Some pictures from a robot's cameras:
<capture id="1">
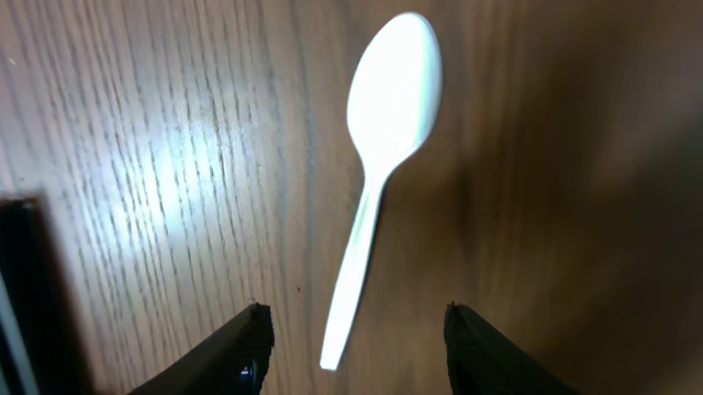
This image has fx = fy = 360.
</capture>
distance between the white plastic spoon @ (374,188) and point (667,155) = 0.138 m
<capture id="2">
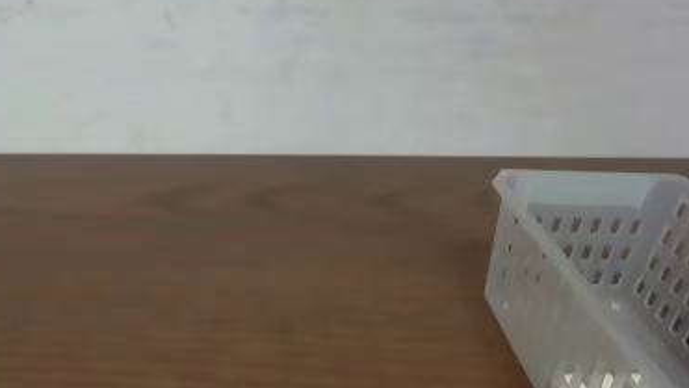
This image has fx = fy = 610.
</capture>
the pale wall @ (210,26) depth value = 0.554 m
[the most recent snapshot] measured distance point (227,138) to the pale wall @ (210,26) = 0.109 m
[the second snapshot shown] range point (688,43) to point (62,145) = 0.628 m
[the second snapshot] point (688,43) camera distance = 0.666 m
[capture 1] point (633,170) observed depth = 0.165 m
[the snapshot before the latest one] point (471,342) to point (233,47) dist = 0.140 m
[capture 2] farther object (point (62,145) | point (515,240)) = point (62,145)
